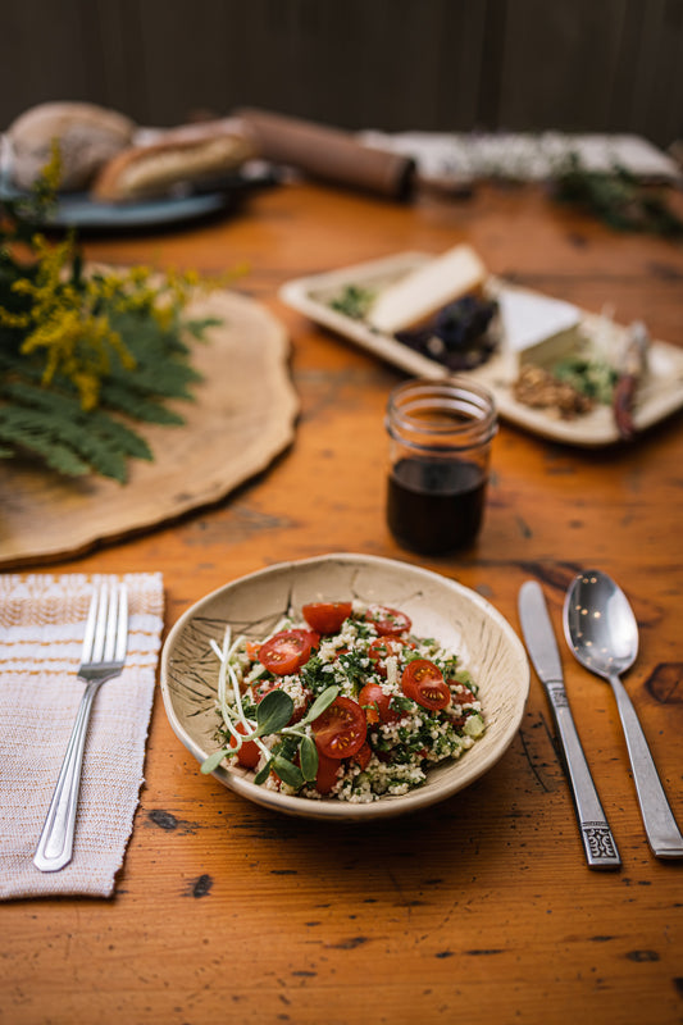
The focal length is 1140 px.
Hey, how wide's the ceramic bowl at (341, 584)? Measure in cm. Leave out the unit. 19.1
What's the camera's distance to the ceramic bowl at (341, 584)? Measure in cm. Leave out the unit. 63.8
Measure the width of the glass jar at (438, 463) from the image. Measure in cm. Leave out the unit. 6.0
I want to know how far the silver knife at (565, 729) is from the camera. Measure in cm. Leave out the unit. 58.4
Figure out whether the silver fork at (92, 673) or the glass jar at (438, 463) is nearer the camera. silver fork
